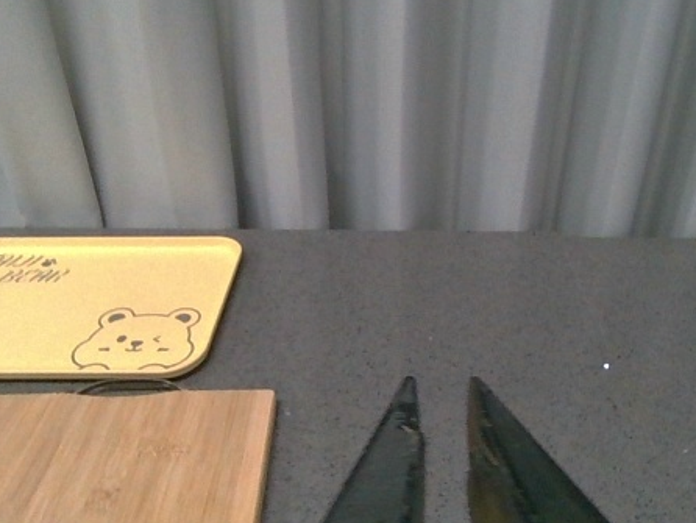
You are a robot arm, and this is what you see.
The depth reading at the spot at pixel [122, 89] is 67.9 centimeters.
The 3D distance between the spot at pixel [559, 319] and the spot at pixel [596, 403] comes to 11.4 centimeters.
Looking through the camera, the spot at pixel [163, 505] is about 40.1 centimeters away.
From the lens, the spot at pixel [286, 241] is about 74.0 centimeters away.
